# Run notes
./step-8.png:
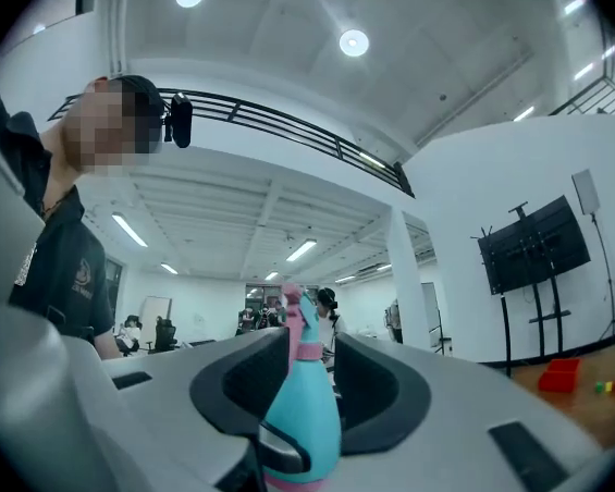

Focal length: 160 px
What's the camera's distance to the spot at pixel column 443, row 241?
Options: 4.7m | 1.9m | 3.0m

1.9m

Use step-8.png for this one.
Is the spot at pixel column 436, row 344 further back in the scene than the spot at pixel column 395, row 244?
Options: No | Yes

Yes

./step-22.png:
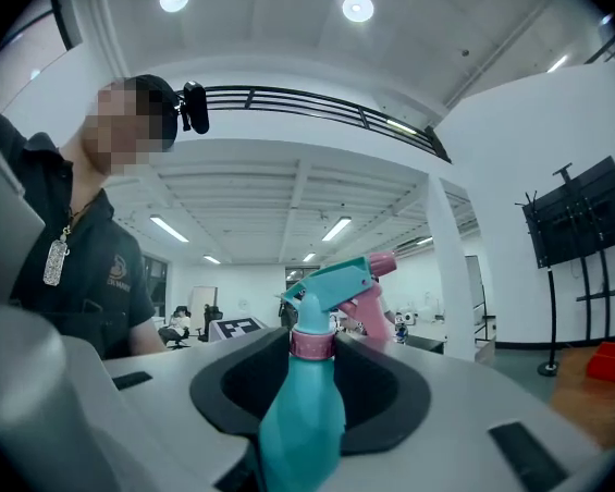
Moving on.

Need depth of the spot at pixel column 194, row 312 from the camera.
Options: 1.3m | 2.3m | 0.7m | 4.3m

4.3m

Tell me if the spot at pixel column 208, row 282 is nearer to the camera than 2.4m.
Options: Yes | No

No

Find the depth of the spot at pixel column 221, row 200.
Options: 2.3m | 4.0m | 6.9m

2.3m

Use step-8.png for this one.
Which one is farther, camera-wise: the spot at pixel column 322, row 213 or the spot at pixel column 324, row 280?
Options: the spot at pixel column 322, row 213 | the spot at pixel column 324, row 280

the spot at pixel column 324, row 280

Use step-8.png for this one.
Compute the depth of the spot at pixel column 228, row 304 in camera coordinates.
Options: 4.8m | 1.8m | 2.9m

4.8m

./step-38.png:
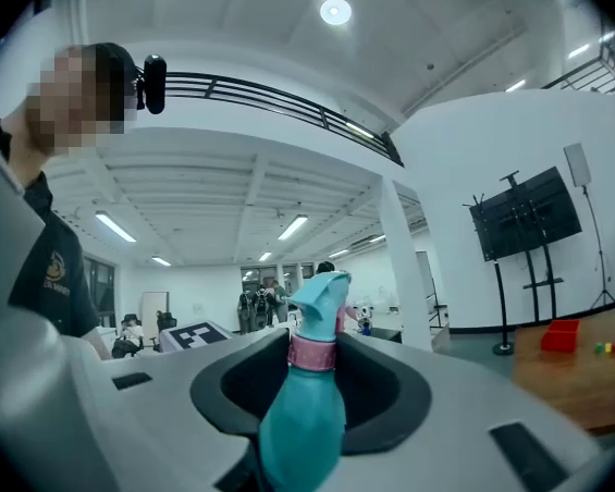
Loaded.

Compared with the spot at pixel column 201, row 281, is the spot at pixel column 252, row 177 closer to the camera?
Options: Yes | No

Yes

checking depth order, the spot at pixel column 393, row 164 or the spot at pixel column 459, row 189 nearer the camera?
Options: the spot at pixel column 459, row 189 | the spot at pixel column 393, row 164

the spot at pixel column 459, row 189

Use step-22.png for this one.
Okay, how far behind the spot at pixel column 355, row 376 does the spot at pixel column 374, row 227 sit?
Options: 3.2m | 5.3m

3.2m

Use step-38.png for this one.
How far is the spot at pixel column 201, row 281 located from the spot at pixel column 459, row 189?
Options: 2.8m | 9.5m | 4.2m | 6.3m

6.3m

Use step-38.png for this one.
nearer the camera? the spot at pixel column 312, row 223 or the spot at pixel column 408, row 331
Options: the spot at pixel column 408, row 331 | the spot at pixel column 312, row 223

the spot at pixel column 408, row 331

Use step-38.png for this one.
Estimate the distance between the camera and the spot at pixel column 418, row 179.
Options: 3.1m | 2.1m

2.1m

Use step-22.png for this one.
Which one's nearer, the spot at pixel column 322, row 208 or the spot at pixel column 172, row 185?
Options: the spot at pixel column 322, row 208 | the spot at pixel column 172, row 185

the spot at pixel column 172, row 185

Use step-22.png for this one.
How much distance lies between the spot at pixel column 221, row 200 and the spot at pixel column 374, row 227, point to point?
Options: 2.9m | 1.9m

2.9m

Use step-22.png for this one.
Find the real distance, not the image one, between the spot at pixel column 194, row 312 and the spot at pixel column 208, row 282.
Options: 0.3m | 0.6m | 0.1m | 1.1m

1.1m

